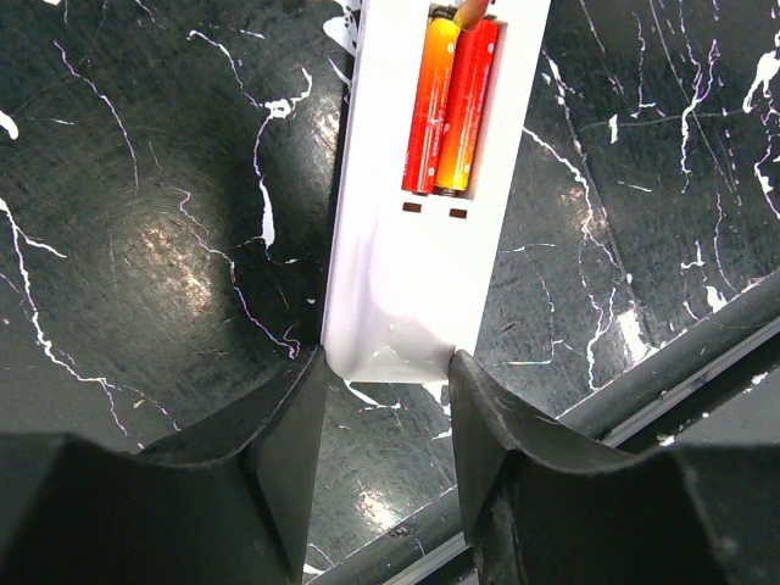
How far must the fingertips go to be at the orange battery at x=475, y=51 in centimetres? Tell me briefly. Distance from the claw tips to the orange battery at x=475, y=51 is estimated at 9 cm.
